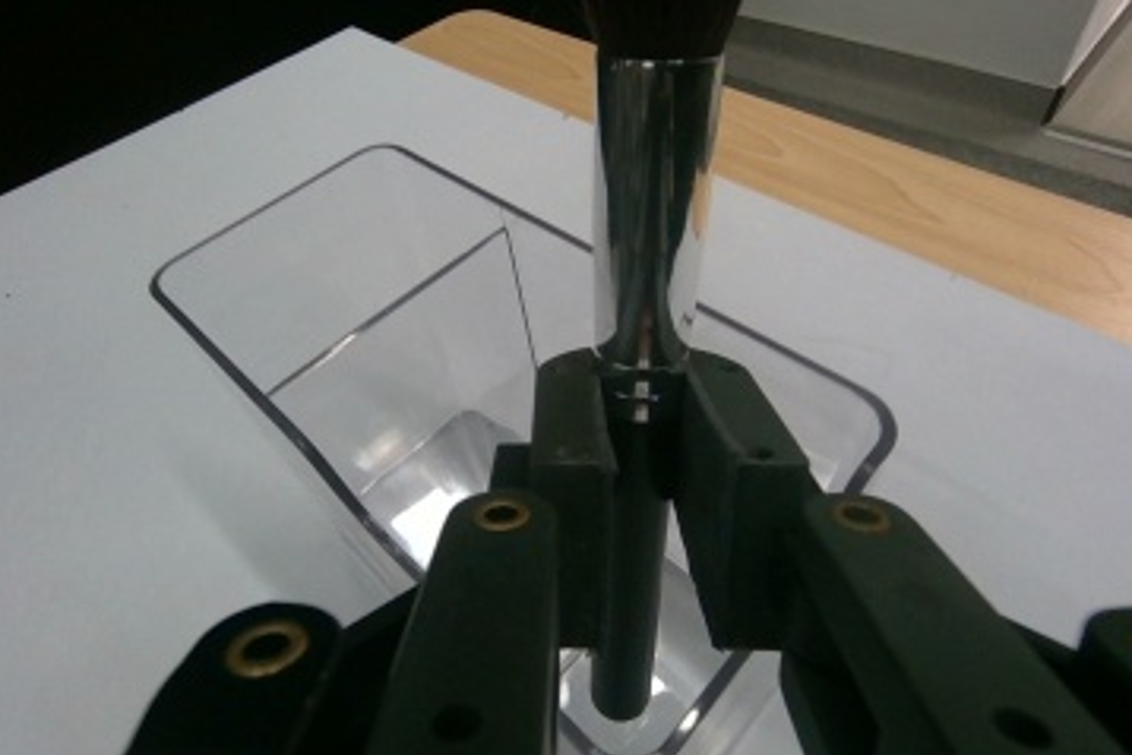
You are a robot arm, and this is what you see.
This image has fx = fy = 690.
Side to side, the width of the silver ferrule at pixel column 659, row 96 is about 0.5 inches.
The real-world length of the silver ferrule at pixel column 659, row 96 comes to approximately 1.5 inches.
